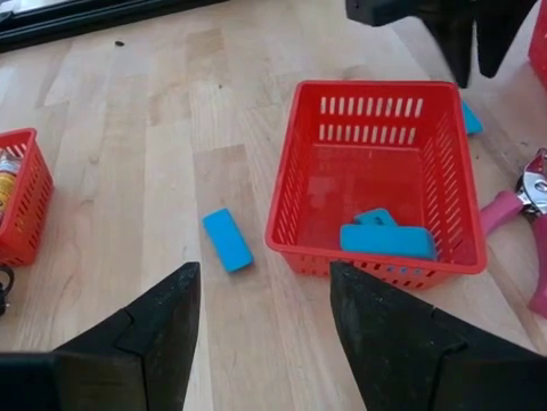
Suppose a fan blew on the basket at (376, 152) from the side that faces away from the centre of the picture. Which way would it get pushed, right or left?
left
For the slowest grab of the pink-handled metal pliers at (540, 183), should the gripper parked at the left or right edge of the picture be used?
left
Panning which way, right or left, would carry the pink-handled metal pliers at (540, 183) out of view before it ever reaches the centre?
left
